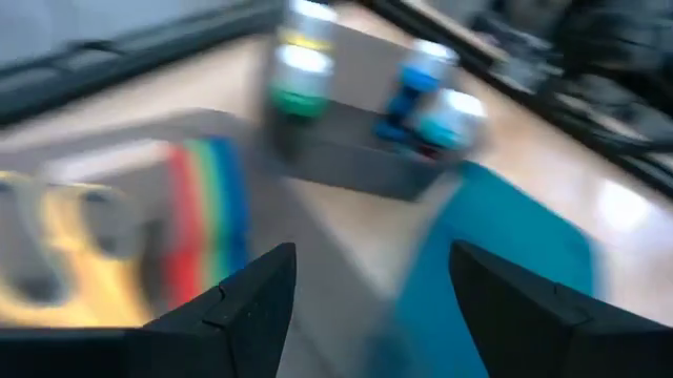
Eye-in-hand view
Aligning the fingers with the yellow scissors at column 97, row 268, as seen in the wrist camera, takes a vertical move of 3.0 cm down.
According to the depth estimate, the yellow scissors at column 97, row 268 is 15.5 cm from the camera.
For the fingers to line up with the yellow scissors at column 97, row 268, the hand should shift 12.2 cm left.
